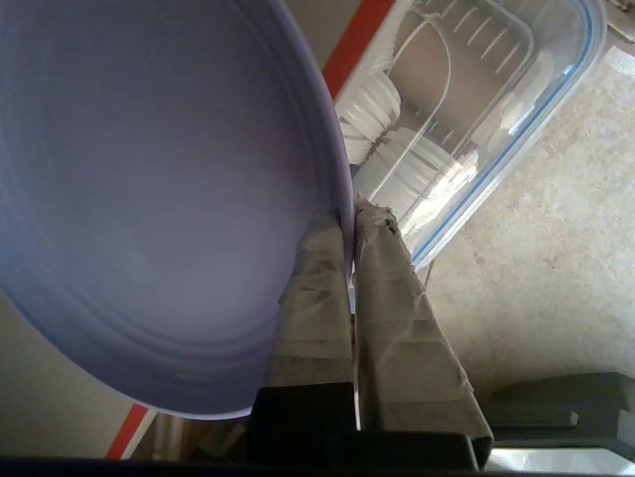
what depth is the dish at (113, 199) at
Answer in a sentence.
I'd say 7.1 in.
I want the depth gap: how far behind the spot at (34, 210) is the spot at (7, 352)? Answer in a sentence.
Depth difference is 3.2 in.
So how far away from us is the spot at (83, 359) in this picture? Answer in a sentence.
I'd estimate 7.2 in.
